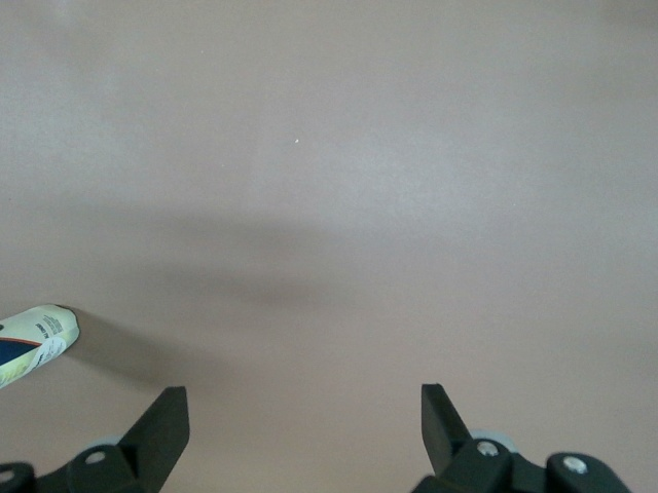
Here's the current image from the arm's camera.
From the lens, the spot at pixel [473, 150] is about 21.4 inches away.
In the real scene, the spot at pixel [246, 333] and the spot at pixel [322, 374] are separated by 5.0 inches, point to point.
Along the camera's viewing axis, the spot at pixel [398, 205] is 21.8 inches out.
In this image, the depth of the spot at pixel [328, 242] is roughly 22.0 inches.
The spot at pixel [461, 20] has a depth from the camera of 20.6 inches.
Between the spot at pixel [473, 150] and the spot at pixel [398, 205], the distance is 5.0 inches.
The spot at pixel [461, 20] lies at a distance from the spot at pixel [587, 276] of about 15.6 inches.
